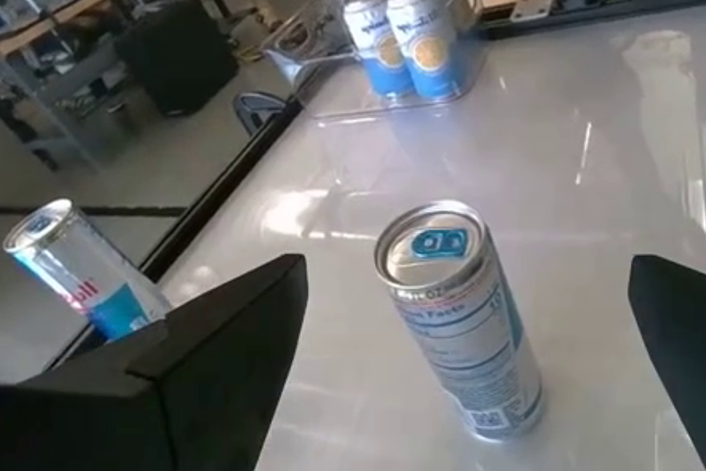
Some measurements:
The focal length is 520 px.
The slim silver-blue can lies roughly 0.114m from the fingertips.
